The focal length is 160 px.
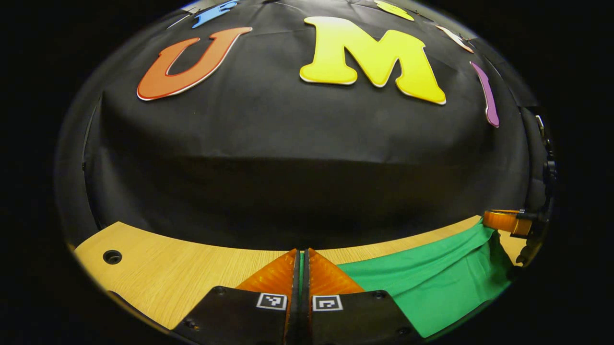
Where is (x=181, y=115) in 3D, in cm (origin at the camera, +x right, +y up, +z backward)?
(-16.6, 9.0, -14.0)

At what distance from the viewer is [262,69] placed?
145 mm

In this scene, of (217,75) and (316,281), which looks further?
(217,75)

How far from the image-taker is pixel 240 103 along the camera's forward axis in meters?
0.150

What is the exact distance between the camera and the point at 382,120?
0.542ft

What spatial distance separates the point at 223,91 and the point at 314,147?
14.0cm

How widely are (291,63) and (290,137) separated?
117 millimetres

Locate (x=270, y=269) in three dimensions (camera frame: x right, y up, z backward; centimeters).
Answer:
(-2.4, -7.5, -8.6)

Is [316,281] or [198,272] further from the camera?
[198,272]

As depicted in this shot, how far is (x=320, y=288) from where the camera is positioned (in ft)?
0.221

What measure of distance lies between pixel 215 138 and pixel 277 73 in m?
0.117

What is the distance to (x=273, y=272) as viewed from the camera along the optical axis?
0.083 meters

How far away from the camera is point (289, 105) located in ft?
0.505

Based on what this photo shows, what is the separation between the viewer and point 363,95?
15.9 centimetres

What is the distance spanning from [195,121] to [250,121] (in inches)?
3.05

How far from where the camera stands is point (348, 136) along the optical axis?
0.540 feet
